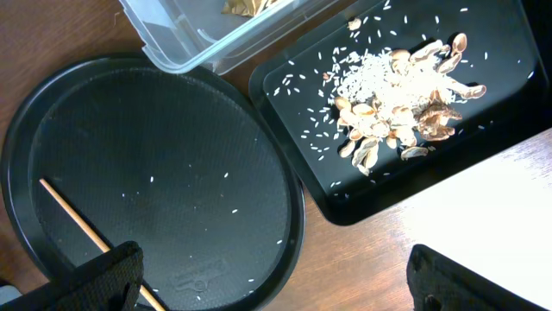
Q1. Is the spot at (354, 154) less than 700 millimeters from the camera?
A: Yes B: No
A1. A

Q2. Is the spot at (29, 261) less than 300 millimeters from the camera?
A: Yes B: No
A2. B

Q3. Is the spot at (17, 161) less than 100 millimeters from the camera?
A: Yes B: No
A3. B

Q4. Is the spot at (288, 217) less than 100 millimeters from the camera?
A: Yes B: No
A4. B

